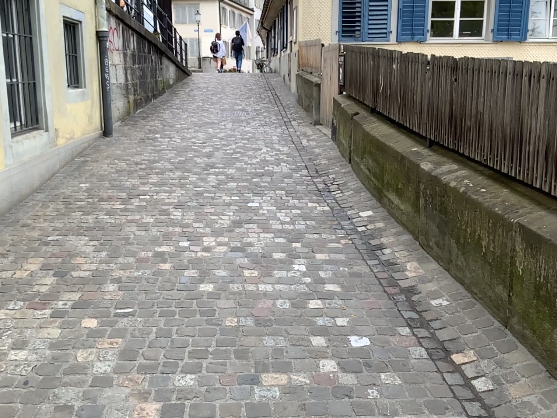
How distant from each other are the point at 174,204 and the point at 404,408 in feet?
10.1

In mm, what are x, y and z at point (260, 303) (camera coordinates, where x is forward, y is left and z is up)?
(3173, 97, -509)

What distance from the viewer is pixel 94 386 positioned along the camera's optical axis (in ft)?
7.90

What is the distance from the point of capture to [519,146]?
2934 millimetres

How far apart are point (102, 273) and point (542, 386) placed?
241 centimetres

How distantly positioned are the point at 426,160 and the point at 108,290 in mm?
2199

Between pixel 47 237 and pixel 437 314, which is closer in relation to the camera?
pixel 437 314

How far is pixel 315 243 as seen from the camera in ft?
13.6

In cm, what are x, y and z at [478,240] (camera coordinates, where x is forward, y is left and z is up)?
(316, -108, -17)

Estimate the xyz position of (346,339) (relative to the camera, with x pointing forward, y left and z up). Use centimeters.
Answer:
(283, -32, -63)

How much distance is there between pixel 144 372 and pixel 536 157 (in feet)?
6.74

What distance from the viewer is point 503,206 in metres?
2.83

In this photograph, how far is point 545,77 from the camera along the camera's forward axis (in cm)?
263

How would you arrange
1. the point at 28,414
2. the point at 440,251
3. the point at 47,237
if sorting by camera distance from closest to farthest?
the point at 28,414, the point at 440,251, the point at 47,237

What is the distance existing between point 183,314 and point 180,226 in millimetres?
1477

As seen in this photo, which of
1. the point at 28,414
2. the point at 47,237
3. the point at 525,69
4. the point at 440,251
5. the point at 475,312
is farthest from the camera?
the point at 47,237

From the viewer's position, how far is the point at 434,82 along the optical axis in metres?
4.05

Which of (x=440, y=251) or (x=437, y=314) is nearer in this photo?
(x=437, y=314)

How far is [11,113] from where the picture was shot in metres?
4.61

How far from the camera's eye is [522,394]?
7.82 ft

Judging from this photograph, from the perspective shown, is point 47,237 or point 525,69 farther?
point 47,237

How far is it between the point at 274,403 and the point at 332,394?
24cm

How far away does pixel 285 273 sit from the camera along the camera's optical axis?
3594 millimetres
